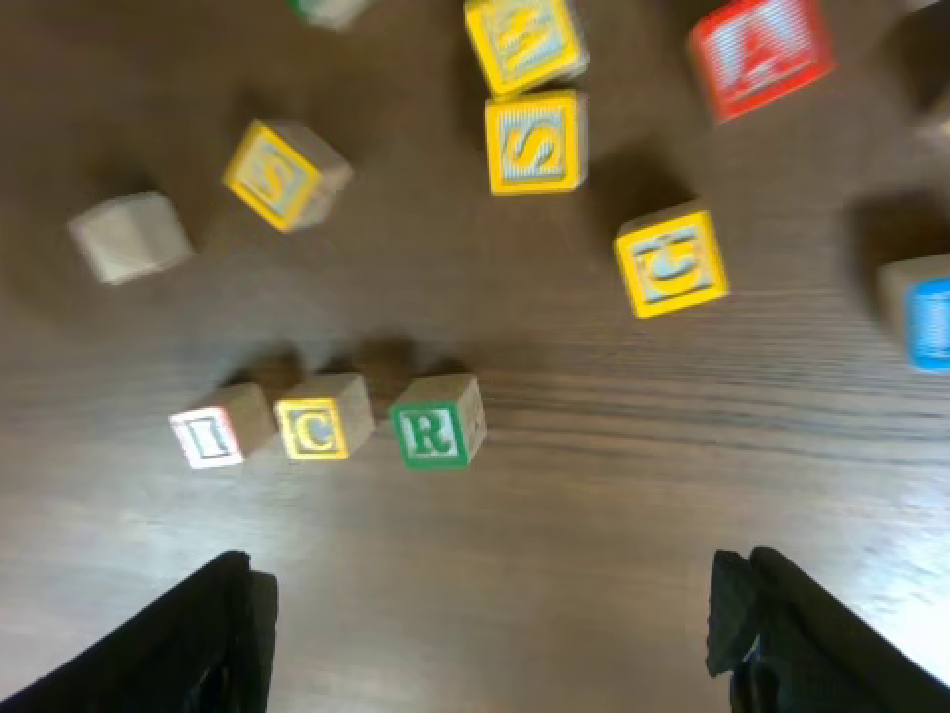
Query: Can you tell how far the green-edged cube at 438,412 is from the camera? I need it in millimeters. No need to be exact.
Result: 264mm.
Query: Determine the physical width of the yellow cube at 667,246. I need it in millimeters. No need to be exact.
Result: 31mm.
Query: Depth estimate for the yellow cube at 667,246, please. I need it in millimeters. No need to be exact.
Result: 215mm.
